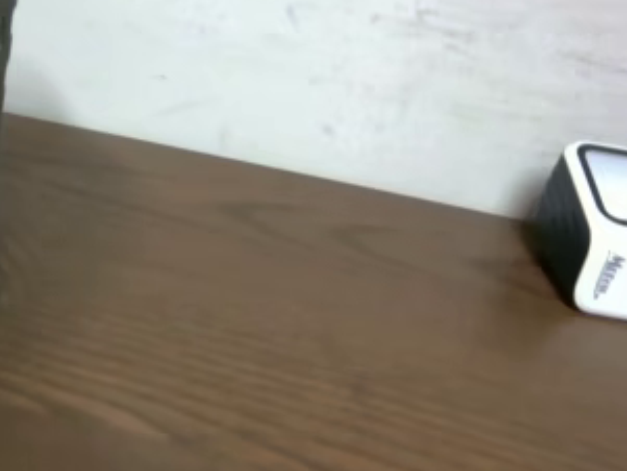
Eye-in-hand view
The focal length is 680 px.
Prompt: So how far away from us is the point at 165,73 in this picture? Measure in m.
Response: 0.583m

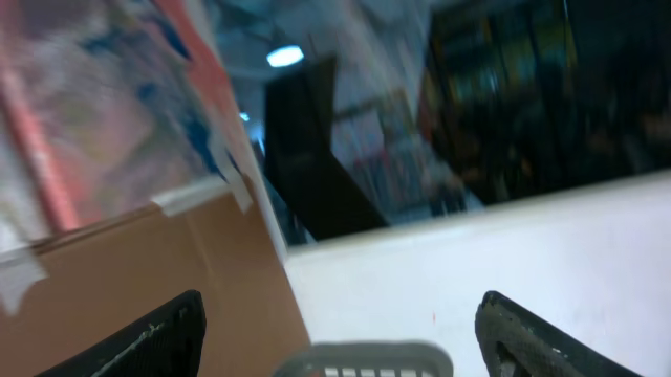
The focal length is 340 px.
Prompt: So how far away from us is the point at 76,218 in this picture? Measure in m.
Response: 0.482m

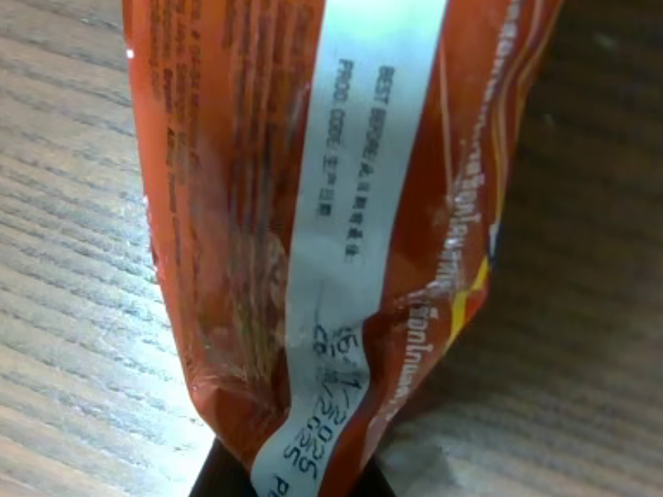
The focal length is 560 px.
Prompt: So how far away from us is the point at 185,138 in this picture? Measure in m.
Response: 0.059m

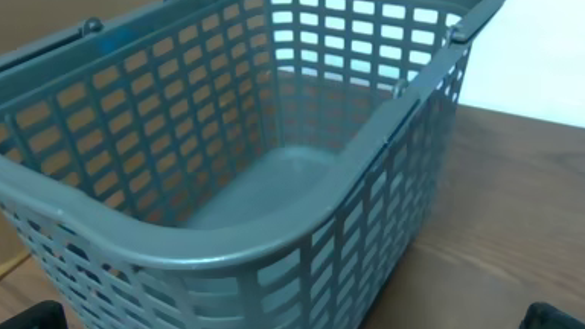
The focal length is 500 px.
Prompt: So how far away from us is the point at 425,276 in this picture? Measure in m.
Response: 0.534m

